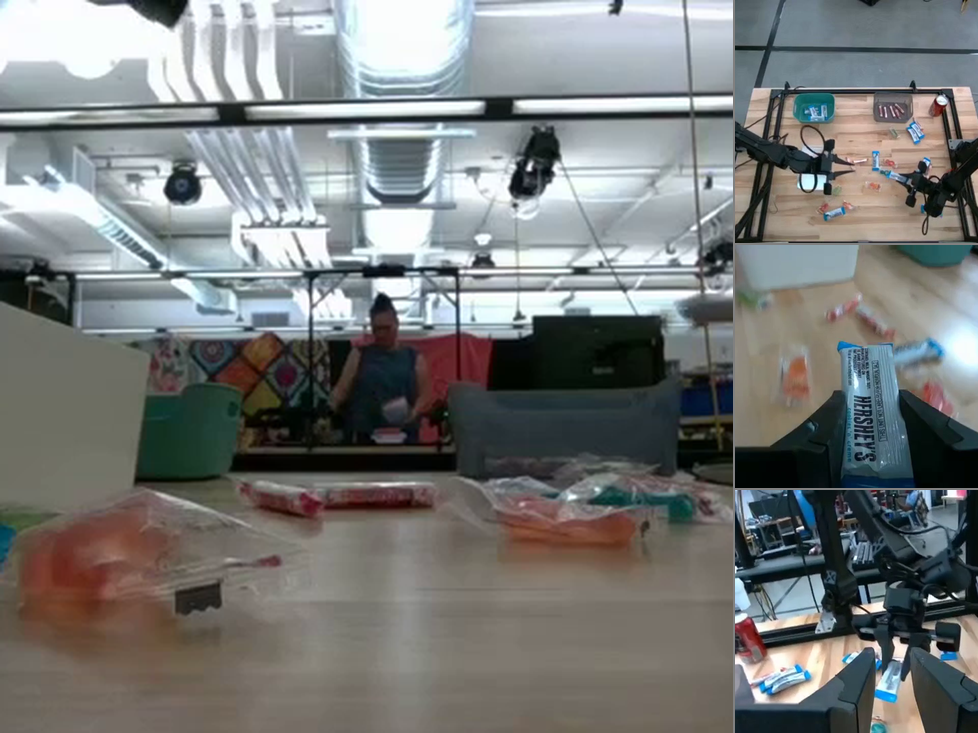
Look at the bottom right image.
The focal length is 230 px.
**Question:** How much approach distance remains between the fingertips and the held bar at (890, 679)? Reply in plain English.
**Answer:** Looking down the gripper's axis, the fingertips are behind the held bar at (890, 679) by 19.4 centimeters.

